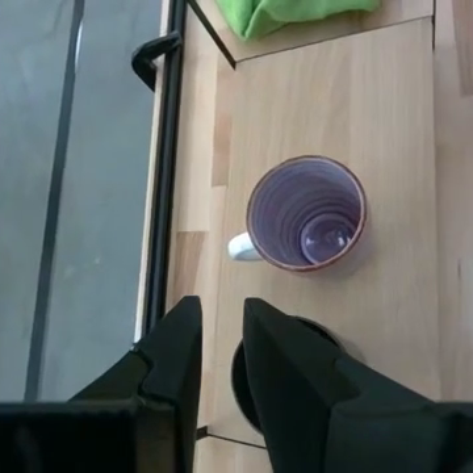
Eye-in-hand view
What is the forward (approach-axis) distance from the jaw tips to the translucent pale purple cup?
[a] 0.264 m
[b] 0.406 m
[a]
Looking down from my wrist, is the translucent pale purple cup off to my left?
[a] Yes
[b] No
[b]
